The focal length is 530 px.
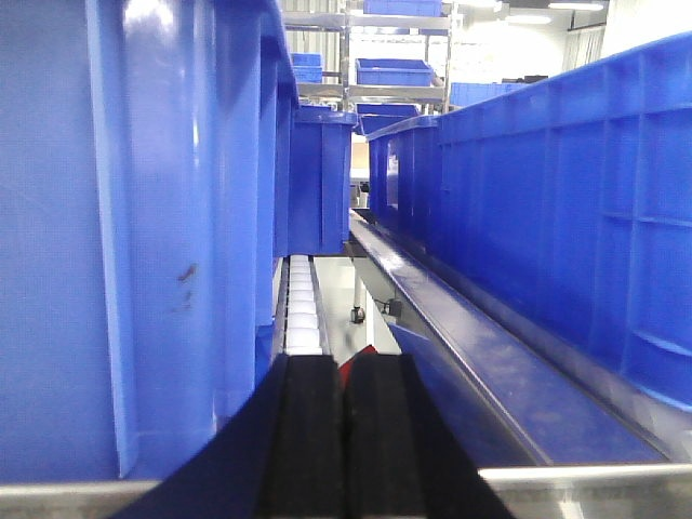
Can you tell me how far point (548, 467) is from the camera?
0.206 m

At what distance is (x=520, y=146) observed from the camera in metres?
0.387

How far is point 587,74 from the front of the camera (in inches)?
11.70

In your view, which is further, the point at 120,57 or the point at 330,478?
the point at 120,57

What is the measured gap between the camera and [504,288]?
420mm

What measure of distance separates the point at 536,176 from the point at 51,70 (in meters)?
0.298

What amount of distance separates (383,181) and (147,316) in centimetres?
77.9

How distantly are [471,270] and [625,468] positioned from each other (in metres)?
0.293

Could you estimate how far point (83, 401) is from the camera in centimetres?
17.8

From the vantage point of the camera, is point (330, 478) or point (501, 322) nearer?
point (330, 478)

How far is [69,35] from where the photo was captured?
154 mm

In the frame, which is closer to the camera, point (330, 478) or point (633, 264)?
point (330, 478)

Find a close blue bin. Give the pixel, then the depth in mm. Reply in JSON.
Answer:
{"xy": [130, 215], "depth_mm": 170}

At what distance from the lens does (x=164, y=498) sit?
0.068 m

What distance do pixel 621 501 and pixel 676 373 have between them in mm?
73

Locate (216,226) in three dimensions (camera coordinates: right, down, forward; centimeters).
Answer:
(-3.7, -0.2, 16.8)

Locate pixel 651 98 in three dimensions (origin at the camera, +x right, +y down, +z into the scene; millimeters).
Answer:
(145, -62, 246)

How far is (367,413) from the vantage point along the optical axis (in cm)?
8.7
